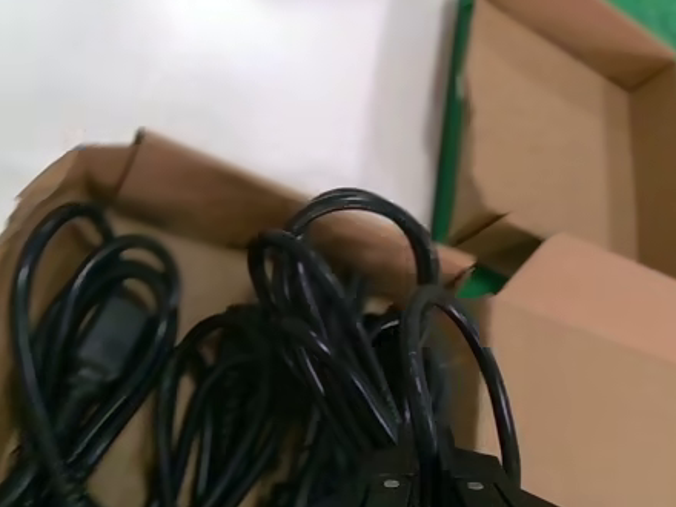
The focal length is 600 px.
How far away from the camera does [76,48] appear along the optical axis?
32.1 cm

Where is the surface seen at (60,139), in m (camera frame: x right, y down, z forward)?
(-0.135, -0.056, 0.302)

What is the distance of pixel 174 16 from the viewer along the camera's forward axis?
35.3 cm

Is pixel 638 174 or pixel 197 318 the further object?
pixel 638 174

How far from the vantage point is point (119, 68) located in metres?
0.327

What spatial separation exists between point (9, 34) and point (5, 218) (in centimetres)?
10.0

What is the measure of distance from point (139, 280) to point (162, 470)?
0.080 metres

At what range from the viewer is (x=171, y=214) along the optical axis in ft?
0.956

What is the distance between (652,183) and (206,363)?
0.381m

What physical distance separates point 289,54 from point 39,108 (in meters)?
0.150

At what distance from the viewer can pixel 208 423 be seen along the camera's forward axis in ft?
0.875

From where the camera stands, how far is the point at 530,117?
0.453m

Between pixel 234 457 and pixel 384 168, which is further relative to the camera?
pixel 384 168

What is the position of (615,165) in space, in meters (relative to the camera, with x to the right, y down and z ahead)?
(0.231, -0.074, 0.483)

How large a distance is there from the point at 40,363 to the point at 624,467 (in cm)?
28.3

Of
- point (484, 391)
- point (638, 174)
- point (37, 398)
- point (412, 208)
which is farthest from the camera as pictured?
point (638, 174)

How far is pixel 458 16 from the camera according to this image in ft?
1.517

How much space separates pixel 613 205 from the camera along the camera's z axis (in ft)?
1.522

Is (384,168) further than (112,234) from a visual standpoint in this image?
Yes

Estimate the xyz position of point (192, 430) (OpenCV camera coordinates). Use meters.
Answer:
(-0.061, 0.075, 0.264)

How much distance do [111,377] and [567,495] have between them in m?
0.220

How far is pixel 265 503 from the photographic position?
271mm

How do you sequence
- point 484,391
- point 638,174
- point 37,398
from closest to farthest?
point 37,398, point 484,391, point 638,174
